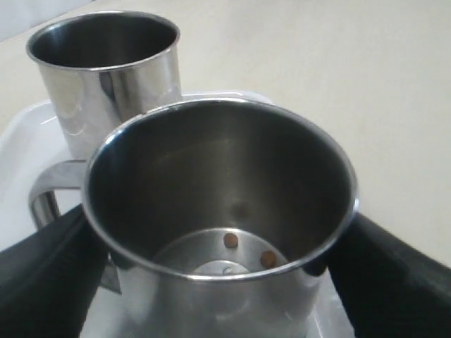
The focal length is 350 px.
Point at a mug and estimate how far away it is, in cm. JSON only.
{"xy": [122, 72], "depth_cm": 17.2}
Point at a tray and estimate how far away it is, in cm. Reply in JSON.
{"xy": [32, 141], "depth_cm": 25.1}
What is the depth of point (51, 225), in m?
0.095
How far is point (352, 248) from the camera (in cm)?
10.2
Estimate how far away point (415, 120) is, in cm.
27.4
